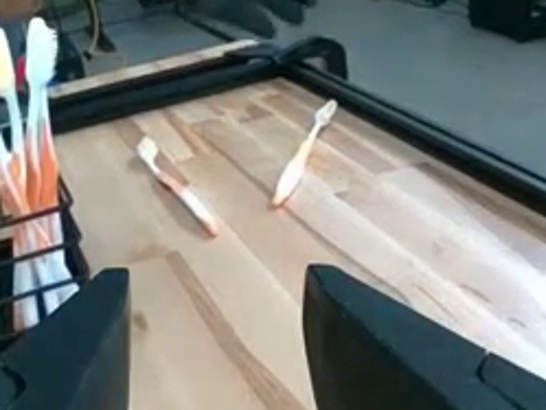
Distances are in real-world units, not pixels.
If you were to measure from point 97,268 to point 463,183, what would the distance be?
278 mm

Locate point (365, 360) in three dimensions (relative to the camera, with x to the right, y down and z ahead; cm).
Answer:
(1.0, 1.8, 8.3)

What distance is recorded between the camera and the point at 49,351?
7.5 cm

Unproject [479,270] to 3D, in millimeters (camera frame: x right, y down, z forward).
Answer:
(122, 39, 454)

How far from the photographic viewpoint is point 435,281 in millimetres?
446

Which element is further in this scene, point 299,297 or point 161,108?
point 161,108

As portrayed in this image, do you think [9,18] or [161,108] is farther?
[9,18]

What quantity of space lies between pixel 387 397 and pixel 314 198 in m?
0.481

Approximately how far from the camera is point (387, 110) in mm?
664

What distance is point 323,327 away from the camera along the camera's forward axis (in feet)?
0.317

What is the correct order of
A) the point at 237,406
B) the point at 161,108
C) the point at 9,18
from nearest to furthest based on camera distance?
the point at 237,406 → the point at 161,108 → the point at 9,18

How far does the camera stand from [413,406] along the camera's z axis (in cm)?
7.3

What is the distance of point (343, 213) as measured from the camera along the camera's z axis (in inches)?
20.85

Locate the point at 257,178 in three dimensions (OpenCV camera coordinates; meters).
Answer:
(-0.015, -0.022, 0.595)

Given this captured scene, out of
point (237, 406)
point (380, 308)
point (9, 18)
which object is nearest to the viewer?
point (380, 308)

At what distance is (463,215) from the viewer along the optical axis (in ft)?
1.686

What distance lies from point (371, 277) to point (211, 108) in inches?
14.04

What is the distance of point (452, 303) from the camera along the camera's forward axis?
1.403 feet

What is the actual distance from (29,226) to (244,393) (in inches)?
5.63

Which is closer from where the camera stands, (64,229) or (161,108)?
(64,229)

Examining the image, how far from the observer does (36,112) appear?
1.159 ft

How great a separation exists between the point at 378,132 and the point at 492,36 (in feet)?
10.036

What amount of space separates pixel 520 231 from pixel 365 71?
283.4cm
